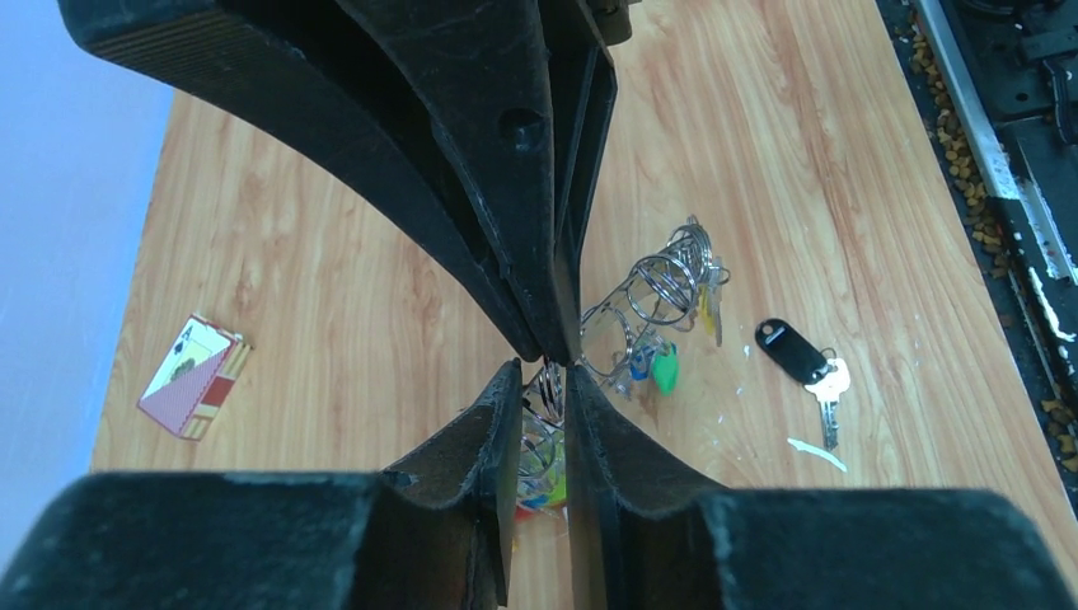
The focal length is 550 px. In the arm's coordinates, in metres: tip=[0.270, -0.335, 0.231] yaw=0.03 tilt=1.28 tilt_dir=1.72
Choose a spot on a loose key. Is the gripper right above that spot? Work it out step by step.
Loose key: pixel (795, 350)
Where the gripper would land: (667, 459)
Offset right in the picture ≈ 0.082 m
Offset up in the picture ≈ 0.062 m
Picture right, in the arm's axes = (cos(yaw), sin(yaw)) = (cos(0.03), sin(0.03)) = (1.000, 0.030)
Picture up, in the arm's axes = (-sin(yaw), cos(yaw)) = (-0.030, 1.000)
Move = offset right × picture right + offset up × picture up = 0.082 × (1.000, 0.030) + 0.062 × (-0.030, 1.000) = (0.080, 0.064) m
Goal = tip + move = (0.270, -0.335) + (0.080, 0.064) = (0.350, -0.271) m
Distance to move = √(0.080² + 0.064²) = 0.102 m
Lined up (within 0.02 m)? 0.102 ≥ 0.02, so no
